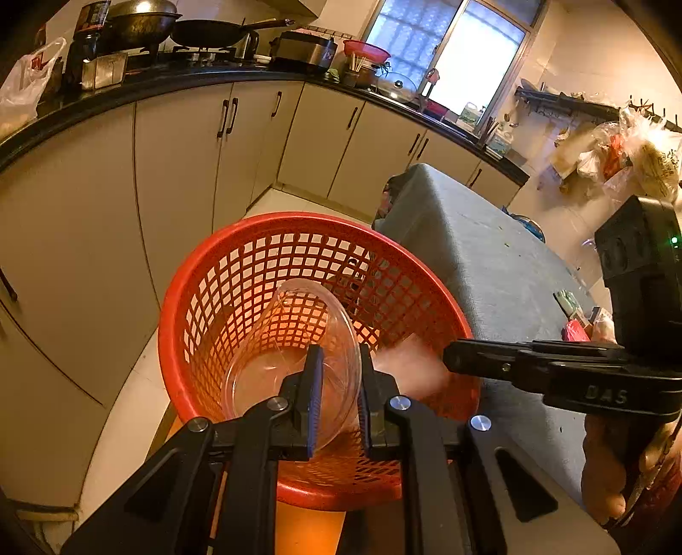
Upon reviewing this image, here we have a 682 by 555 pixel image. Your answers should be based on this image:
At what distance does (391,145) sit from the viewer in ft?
4.35

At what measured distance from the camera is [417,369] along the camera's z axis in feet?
0.62

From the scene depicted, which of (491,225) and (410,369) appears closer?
(410,369)

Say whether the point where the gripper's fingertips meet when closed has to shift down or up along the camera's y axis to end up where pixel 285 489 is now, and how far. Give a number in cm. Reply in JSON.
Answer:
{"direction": "down", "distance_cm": 4.9}

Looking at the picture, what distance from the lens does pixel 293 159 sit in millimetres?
1483

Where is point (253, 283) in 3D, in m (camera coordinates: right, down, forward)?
(-0.073, -0.001, 0.215)

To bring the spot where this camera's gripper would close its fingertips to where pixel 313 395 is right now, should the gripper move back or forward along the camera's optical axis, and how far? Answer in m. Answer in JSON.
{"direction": "back", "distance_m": 0.043}

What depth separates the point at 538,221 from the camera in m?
1.10

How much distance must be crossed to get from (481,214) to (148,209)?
77.0 centimetres

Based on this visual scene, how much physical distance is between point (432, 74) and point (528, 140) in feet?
2.58

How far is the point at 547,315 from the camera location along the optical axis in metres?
0.29

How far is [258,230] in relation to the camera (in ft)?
0.62

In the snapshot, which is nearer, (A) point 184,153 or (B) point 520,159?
(A) point 184,153

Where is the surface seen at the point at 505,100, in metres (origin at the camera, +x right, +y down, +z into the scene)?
(1.260, -1.387, 1.306)

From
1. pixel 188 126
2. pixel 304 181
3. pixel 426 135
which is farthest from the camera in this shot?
pixel 304 181

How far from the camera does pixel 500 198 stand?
138.5 centimetres

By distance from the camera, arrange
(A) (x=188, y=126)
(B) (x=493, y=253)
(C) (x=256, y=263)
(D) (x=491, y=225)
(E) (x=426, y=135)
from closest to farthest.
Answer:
(C) (x=256, y=263)
(B) (x=493, y=253)
(D) (x=491, y=225)
(A) (x=188, y=126)
(E) (x=426, y=135)

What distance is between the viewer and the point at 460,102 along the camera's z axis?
4.958 ft

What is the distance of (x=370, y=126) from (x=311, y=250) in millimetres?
1353

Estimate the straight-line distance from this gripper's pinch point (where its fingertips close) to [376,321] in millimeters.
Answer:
127

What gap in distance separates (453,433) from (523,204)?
5.555 ft

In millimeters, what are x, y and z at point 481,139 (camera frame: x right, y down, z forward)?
(1071, -1082, 1533)

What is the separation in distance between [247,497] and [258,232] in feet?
0.58

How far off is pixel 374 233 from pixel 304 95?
1.41 meters

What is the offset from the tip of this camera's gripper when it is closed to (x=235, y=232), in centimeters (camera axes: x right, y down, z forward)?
(-7.3, -7.1, 4.2)

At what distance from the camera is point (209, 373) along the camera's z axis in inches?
6.39

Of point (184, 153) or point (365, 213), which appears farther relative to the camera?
point (365, 213)
